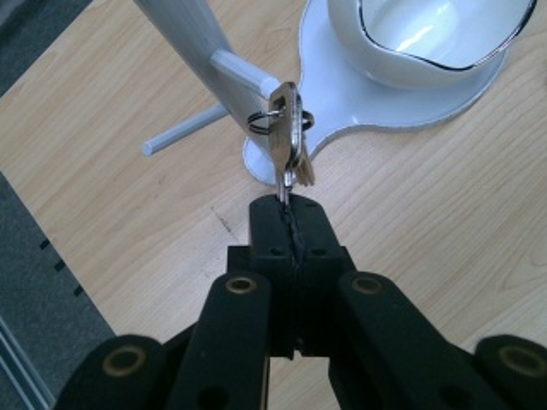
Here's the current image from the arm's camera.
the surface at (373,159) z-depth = 32.2cm.
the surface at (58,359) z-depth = 99.0cm.
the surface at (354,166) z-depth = 32.4cm.
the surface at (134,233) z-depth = 34.6cm.
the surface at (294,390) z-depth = 30.9cm.
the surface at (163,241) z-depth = 34.0cm.
